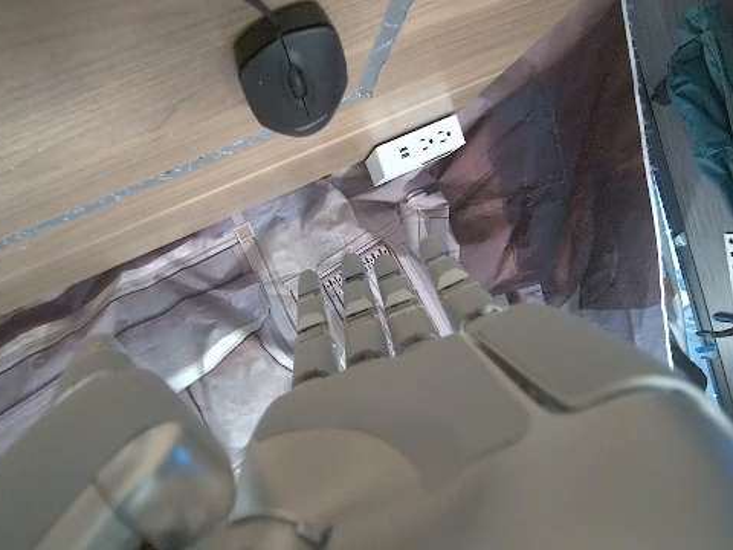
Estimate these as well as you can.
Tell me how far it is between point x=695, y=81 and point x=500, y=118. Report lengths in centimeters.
about 104.0cm
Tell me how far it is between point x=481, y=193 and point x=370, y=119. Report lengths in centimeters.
about 33.7cm
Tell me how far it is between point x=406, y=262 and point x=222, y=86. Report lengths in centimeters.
about 41.0cm
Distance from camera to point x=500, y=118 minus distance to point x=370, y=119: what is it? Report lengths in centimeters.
about 22.7cm
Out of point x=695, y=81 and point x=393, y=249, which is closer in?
point x=393, y=249
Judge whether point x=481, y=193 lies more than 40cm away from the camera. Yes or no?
yes
